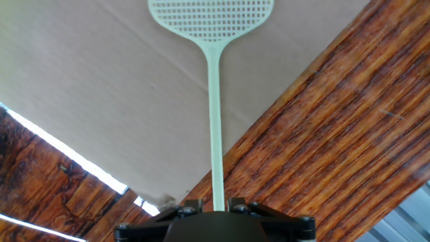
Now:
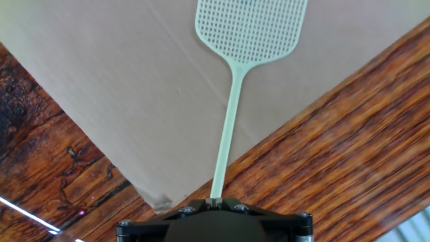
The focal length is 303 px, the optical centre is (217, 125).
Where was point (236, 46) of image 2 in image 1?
[202, 23]
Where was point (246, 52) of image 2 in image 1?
[215, 28]
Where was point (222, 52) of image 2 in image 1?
[188, 34]
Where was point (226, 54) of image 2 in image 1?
[194, 36]
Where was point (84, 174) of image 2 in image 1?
[82, 186]
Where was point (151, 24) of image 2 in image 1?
[105, 18]
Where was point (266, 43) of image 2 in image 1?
[236, 13]
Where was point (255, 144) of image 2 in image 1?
[250, 125]
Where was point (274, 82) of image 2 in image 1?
[256, 54]
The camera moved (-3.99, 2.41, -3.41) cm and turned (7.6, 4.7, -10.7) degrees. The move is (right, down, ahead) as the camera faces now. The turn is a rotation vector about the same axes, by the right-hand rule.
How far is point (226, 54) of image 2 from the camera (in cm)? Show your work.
Same point in image 1: (194, 36)
Lens distortion: small
With the camera's turn undone = (194, 36) rotated by (-7.6, -4.7, 10.7) degrees = (183, 73)
Parallax in x = 183 - 226 = -43 px
Pixels from centre = 183 - 217 = -34 px
Depth = (focal length * move right - pixels from centre * move ahead) / parallax = (303 * (-3.99) - (-34) * (-3.41)) / (-43) = (-1208.97 - 115.94) / (-43) = -1324.91 / (-43) = 30.8 cm
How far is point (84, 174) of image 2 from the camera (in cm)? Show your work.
Same point in image 1: (82, 186)
Lens distortion: small
With the camera's turn undone = (82, 186) rotated by (-7.6, -4.7, 10.7) degrees = (32, 202)
Parallax in x = 32 - 84 = -52 px
Pixels from centre = 32 - 217 = -185 px
Depth = (focal length * move right - pixels from centre * move ahead) / parallax = (303 * (-3.99) - (-185) * (-3.41)) / (-52) = (-1208.97 - 630.85) / (-52) = -1839.82 / (-52) = 35.4 cm
